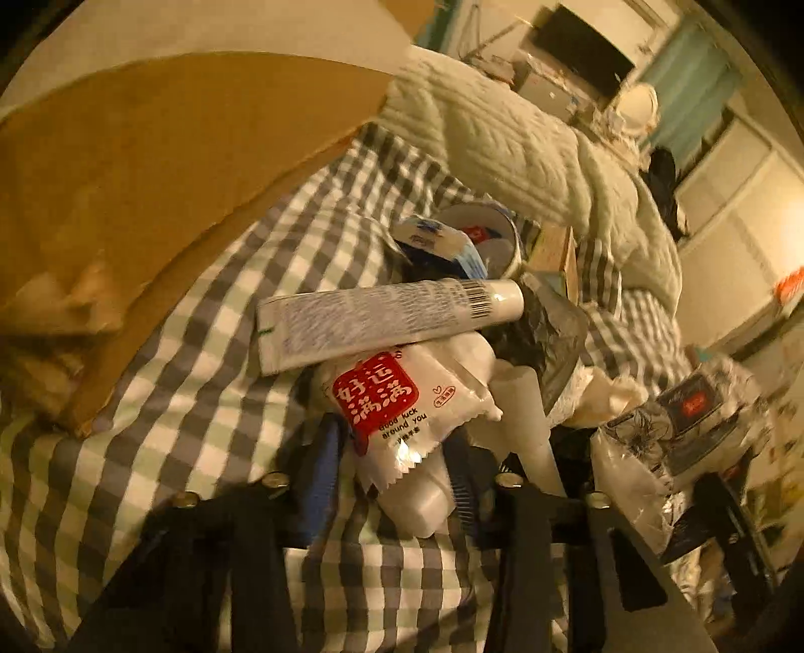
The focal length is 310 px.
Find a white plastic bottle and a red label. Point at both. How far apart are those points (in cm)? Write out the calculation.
White plastic bottle: at (427, 495), depth ≈ 12.1 cm
Red label: at (397, 407), depth ≈ 11.3 cm
Difference in the image plane ≈ 4.4 cm
Depth difference = 12.1 - 11.3 = 0.8 cm
Straight-line distance = sqrt(difference in the image plane^2 + depth difference^2) = sqrt(4.4^2 + 0.8^2) = 4.5 cm
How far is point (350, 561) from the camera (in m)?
0.102
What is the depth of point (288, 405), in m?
0.124
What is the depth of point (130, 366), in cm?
8.2
